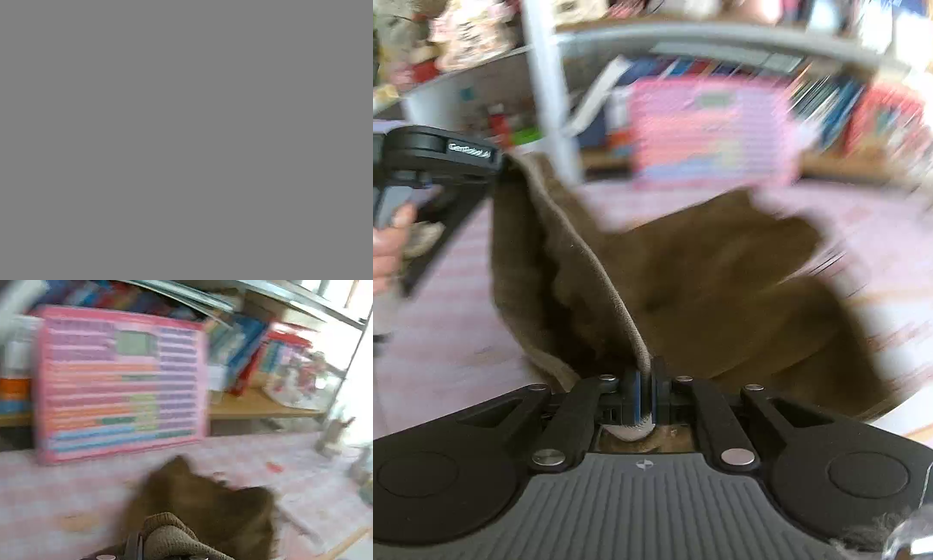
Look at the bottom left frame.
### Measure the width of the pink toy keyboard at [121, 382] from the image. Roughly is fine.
0.19 m

